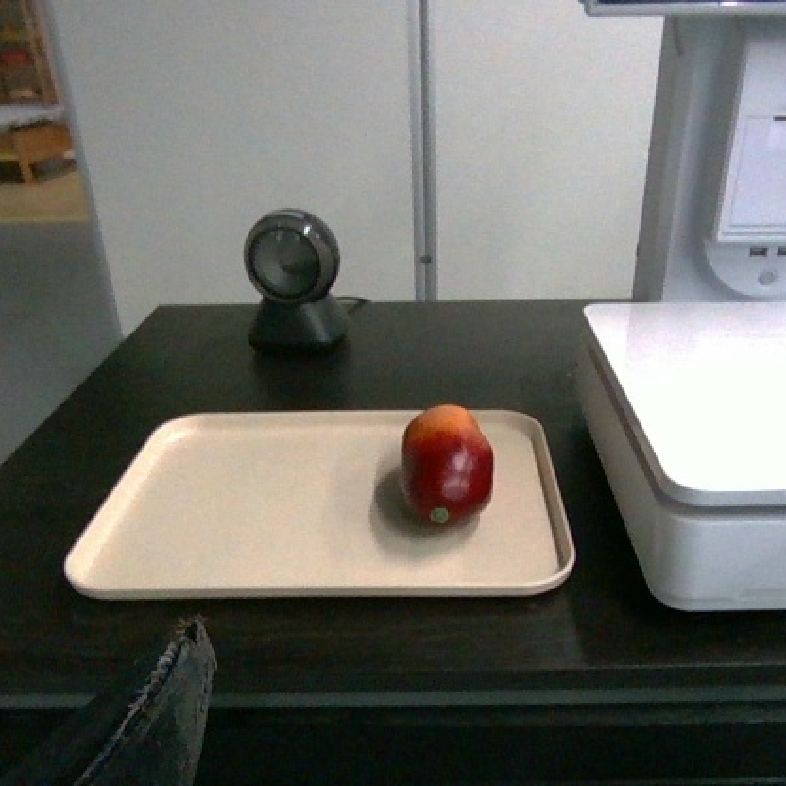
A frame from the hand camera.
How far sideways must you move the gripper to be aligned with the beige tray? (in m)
From here, 0.140 meters to the left.
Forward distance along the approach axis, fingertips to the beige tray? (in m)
Still 0.359 meters.
